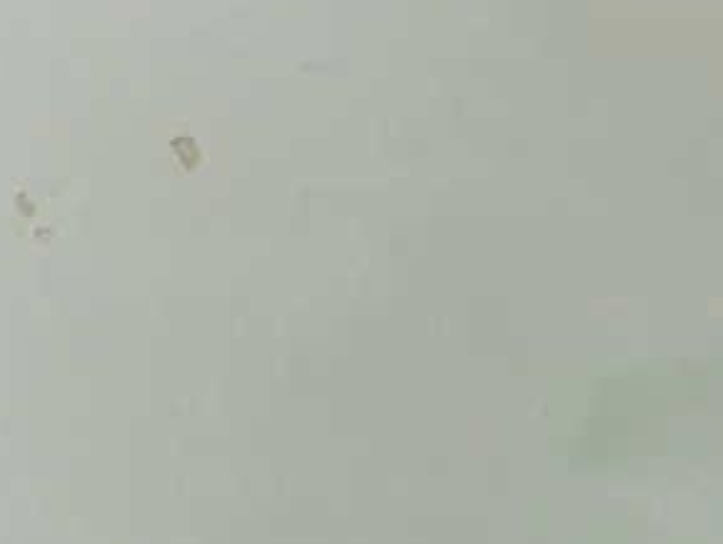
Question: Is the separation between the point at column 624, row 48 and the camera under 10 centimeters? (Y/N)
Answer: N

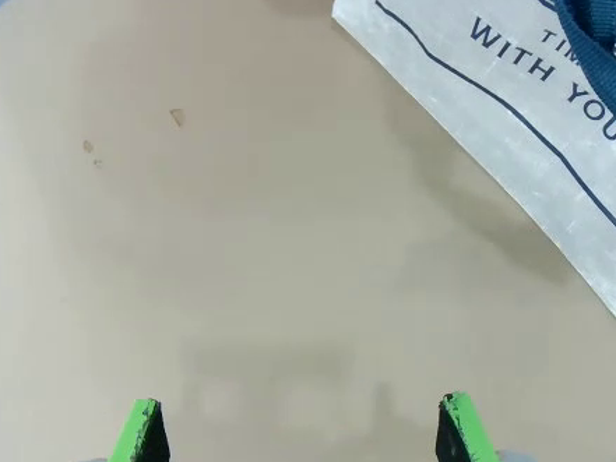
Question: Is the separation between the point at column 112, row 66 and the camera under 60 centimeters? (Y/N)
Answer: Y

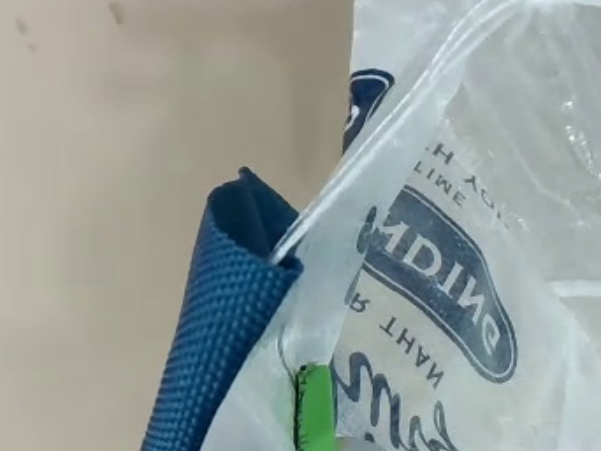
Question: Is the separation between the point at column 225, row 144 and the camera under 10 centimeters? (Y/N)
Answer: N

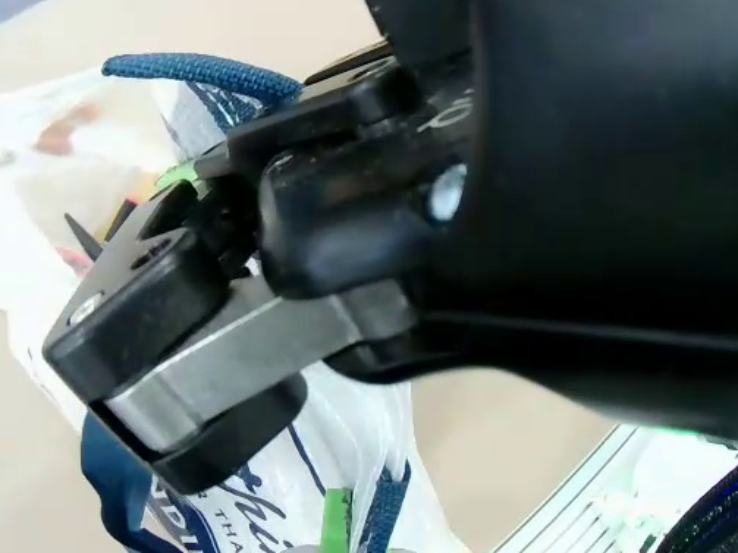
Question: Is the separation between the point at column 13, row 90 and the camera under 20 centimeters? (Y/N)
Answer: N

